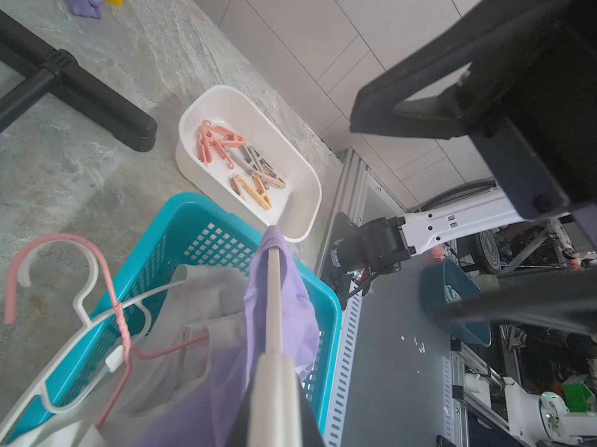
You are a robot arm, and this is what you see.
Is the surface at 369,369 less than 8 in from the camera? no
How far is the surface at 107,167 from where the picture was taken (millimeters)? ~299 mm
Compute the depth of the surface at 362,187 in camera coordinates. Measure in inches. ~27.1 in
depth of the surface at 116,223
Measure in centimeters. ~28.8 cm
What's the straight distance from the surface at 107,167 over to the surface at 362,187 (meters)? ~0.560 m
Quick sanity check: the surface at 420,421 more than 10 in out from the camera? yes
